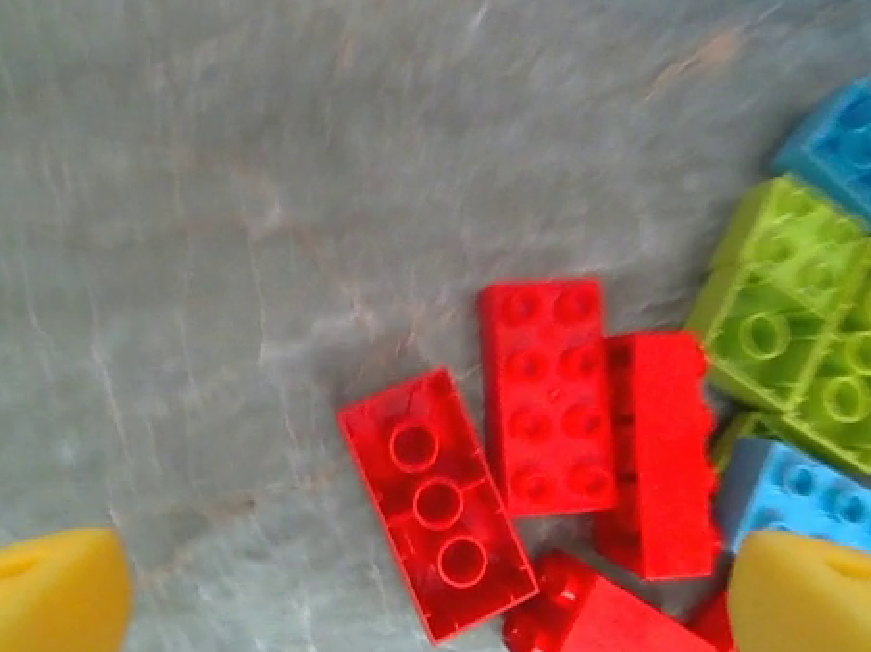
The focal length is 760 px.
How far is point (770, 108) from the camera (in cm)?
25.0
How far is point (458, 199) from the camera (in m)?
0.229
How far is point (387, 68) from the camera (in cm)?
23.1
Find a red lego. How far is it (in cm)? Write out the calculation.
Pixel: (468, 572)
Edge pixels: (390, 387), (486, 618)
Size in pixels = √((486 - 390)² + (618 - 387)²) = 250 px
Actual size ≈ 6.4 cm
Depth = focal length × actual size / size in pixels = 760 × 6.4 / 250 = 19.5 cm
